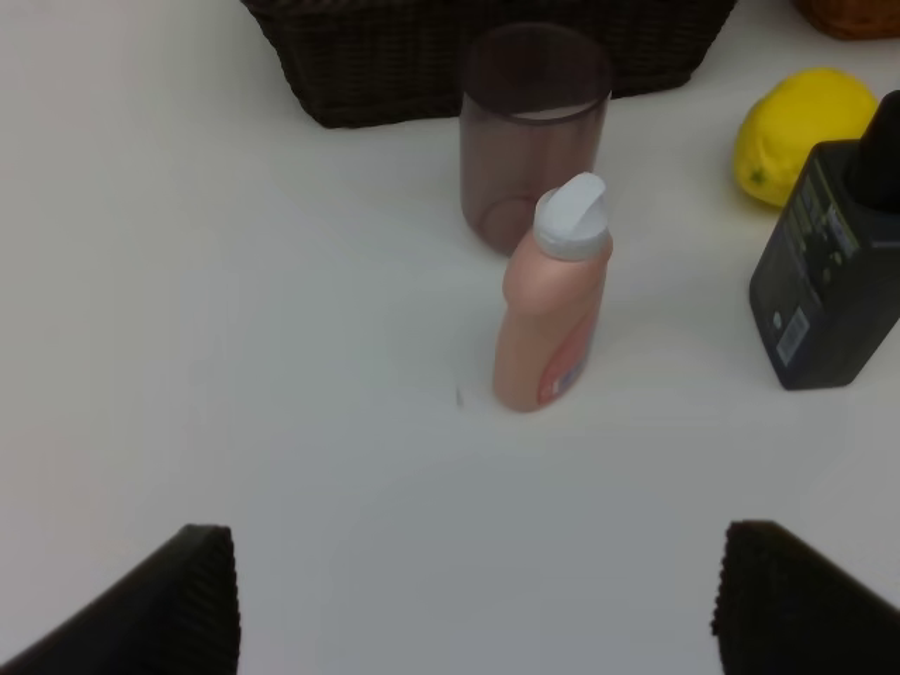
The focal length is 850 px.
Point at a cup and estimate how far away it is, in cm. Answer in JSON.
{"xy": [536, 78], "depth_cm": 34.5}
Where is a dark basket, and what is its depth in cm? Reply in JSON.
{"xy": [363, 62], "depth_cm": 41.2}
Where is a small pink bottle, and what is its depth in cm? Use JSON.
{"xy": [554, 280], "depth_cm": 30.0}
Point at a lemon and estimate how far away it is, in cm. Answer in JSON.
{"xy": [820, 104], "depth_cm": 38.6}
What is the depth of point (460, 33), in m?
0.408
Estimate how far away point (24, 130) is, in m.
0.441
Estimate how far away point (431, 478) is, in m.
0.337
